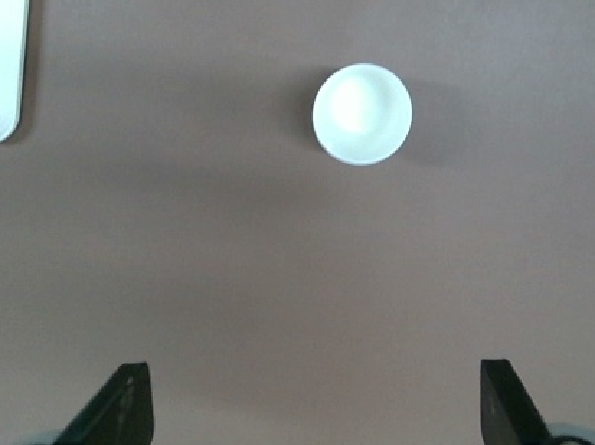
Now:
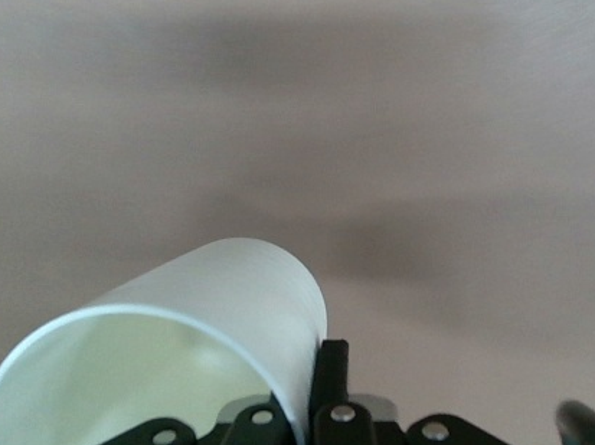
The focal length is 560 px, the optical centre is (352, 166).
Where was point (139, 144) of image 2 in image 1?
[172, 37]
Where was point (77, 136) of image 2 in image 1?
[138, 28]
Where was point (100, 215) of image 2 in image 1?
[143, 73]
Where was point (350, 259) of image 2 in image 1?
[275, 109]
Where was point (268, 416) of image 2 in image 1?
on the gripper
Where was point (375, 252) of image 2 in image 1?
[288, 106]
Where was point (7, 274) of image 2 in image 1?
[81, 103]
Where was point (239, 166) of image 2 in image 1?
[224, 54]
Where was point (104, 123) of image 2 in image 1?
[154, 23]
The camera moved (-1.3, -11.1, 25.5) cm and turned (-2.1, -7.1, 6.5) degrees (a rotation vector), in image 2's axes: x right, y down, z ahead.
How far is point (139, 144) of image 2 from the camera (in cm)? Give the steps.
In image 1: (172, 37)
Lens distortion: small
Corrected for the turn = (172, 37) rotated by (2.1, 7.1, -6.5) degrees = (231, 37)
Disparity in y = 37 − 144 = -107 px
Pixels from centre = 37 − 166 = -129 px
Depth = (focal length × move down − pixels from centre × move ahead) / disparity = (560 × (-11.1) − (-129) × 25.5) / (-107) = (-6216 − (-3289.5)) / (-107) = -2926.5 / (-107) = 27.4 cm
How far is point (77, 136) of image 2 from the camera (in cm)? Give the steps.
In image 1: (138, 28)
Lens distortion: small
Corrected for the turn = (138, 28) rotated by (2.1, 7.1, -6.5) degrees = (198, 33)
Disparity in x = 198 − 77 = 121 px
Pixels from centre = 198 − 352 = -154 px
Depth = (focal length × move right − pixels from centre × move ahead) / disparity = (560 × (-1.3) − (-154) × 25.5) / 121 = (-728 − (-3927)) / 121 = 3199 / 121 = 26.4 cm
